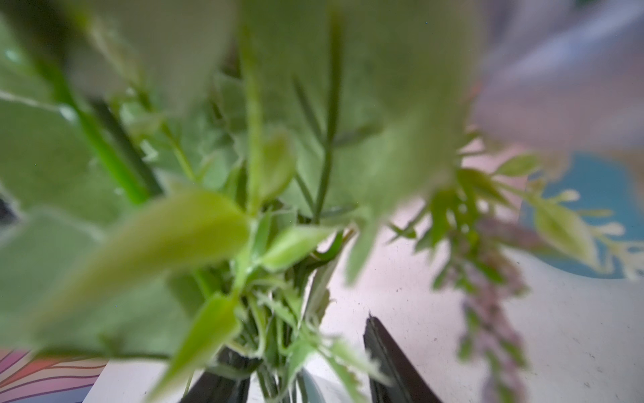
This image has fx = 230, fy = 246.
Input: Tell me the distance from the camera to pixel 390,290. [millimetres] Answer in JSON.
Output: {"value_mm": 294}
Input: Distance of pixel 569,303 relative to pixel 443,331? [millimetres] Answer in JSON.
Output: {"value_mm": 111}
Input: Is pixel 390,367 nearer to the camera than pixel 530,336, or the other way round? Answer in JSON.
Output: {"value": "pixel 390,367"}
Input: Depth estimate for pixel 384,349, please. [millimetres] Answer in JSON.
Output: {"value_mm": 75}
